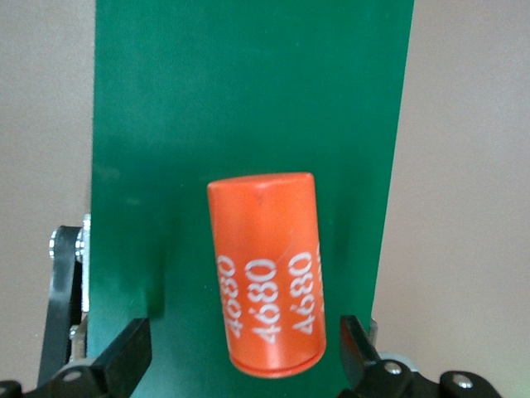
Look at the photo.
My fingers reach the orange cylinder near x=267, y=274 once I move 0.4 inches to the right, 1.6 inches up and 1.7 inches back.
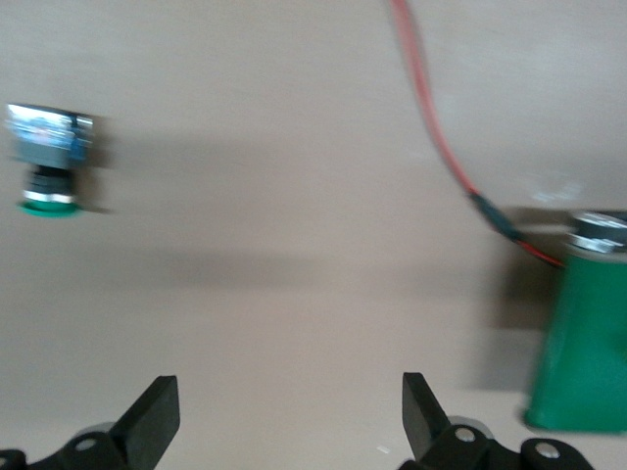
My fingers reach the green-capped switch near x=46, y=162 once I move 7.2 inches to the left, 4.2 inches up and 4.5 inches forward.
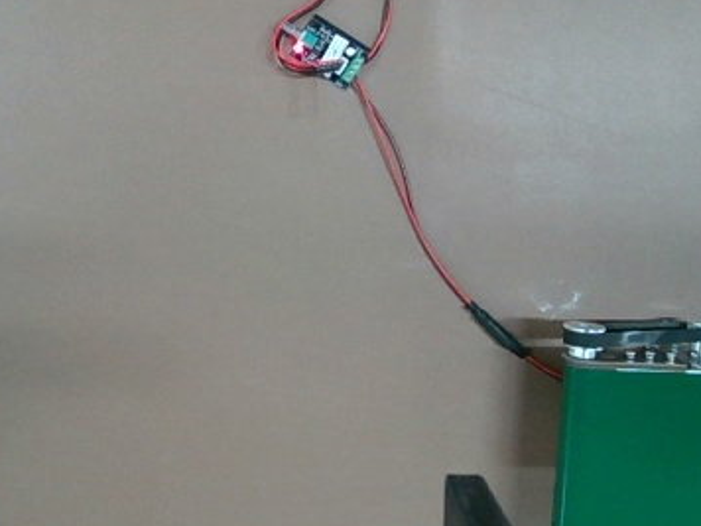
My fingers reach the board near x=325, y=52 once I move 1.9 inches to the right, 5.5 inches up and 15.9 inches forward.
